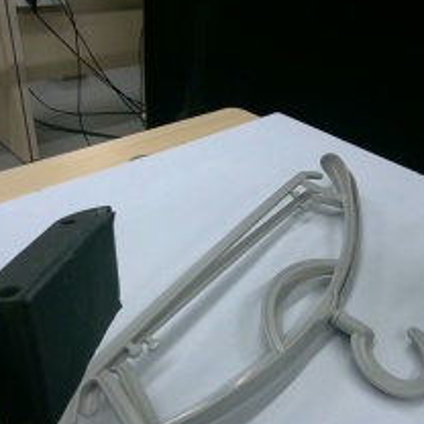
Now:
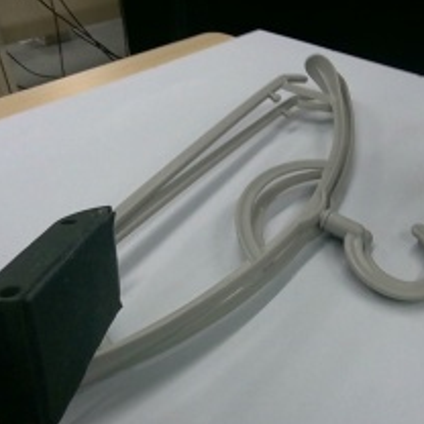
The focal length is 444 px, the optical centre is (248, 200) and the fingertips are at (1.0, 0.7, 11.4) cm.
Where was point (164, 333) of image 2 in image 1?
[197, 414]
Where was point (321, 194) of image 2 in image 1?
[332, 292]
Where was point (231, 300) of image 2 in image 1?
[255, 387]
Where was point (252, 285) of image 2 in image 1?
[273, 373]
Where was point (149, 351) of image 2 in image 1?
out of view
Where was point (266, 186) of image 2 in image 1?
[286, 279]
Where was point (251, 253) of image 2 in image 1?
[274, 344]
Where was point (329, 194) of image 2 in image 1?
[339, 292]
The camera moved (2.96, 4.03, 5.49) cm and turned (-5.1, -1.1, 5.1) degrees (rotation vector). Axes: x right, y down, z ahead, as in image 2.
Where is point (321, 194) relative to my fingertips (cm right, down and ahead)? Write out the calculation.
In image 1: (332, 292)
Lens distortion: small
With the camera's turn undone = (332, 292) rotated by (5.1, 1.1, -5.1) degrees = (346, 244)
Shift in y = 244 - 194 = 50 px
Pixels from centre = 244 - 200 = 44 px
Depth = (focal length * move down - pixels from centre * move ahead) / shift = (444 * 4.03 - 44 * 5.49) / 50 = (1789.32 - 241.56) / 50 = 1547.76 / 50 = 31.0 cm
Right of the camera = (x - centre x) * depth / focal length = (321 - 248) * 31.0 / 444 = 5.1 cm
Down from the camera = (y - centre y) * depth / focal length = (194 - 200) * 31.0 / 444 = -0.4 cm
Offset = (right, down, depth) - fingertips = (5.1, -0.4, 31.0) - (1.0, 0.7, 11.4) = (4.1, -1.1, 19.6) cm
If I closed now, would that point be between the fingertips? no
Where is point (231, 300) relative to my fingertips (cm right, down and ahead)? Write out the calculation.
In image 1: (255, 387)
Lens distortion: small
With the camera's turn undone = (255, 387) rotated by (5.1, 1.1, -5.1) degrees = (278, 341)
Shift in x = 278 - 231 = 47 px
Pixels from centre = 278 - 248 = 30 px
Depth = (focal length * move right - pixels from centre * move ahead) / shift = (444 * 2.96 - 30 * 5.49) / 47 = (1314.24 - 164.7) / 47 = 1149.54 / 47 = 24.5 cm
Right of the camera = (x - centre x) * depth / focal length = (231 - 248) * 24.5 / 444 = -0.9 cm
Down from the camera = (y - centre y) * depth / focal length = (300 - 200) * 24.5 / 444 = 5.5 cm
Offset = (right, down, depth) - fingertips = (-0.9, 5.5, 24.5) - (1.0, 0.7, 11.4) = (-1.9, 4.8, 13.1) cm
If I closed now, would that point be between the fingertips? no
